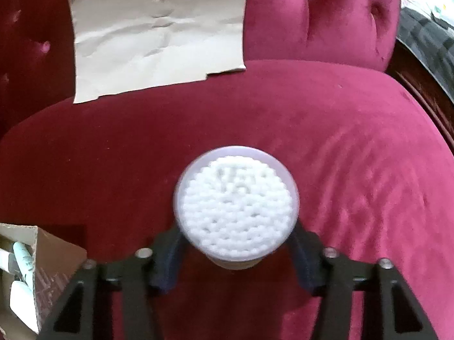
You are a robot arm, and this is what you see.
If a hook dragged the seat cushion at (93, 172) horizontally until it reached the nearer side edge of the picture, would it move left or right?
A. left B. right
Answer: A
Which thirds line would the seat cushion at (93, 172) have to cross the centre of the frame to reach: left or right?
A. right B. left
Answer: A
